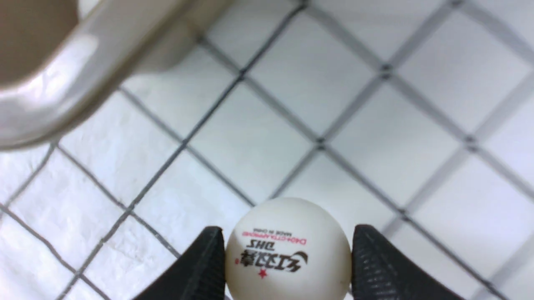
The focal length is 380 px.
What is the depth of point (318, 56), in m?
0.16
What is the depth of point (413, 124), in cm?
15.3
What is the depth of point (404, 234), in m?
0.15
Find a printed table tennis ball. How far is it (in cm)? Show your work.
Location: (288, 248)
Edges: (226, 248), (349, 248)
Size in the image = 349 - 226 = 123 px
Physical size ≈ 3.6 cm
Distance = focal length * physical size / size in the image = 380 * 3.6 / 123 = 11.1 cm
